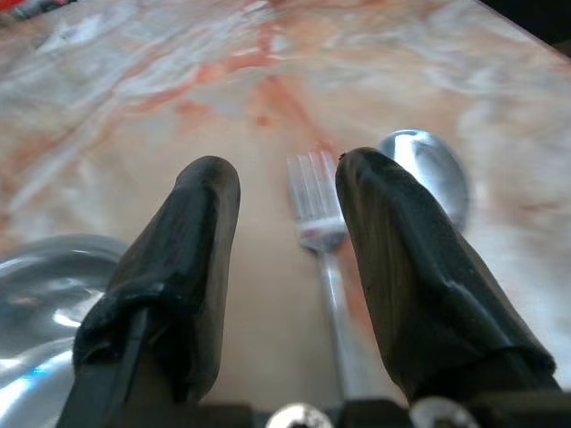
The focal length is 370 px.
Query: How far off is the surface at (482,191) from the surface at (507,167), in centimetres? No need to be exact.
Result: 2 cm
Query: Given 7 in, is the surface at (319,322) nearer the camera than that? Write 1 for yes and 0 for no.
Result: 1
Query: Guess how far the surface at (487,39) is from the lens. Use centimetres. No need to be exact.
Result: 23 cm
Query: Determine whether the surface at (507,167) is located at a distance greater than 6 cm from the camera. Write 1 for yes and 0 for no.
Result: 1
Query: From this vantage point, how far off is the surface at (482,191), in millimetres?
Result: 149 mm
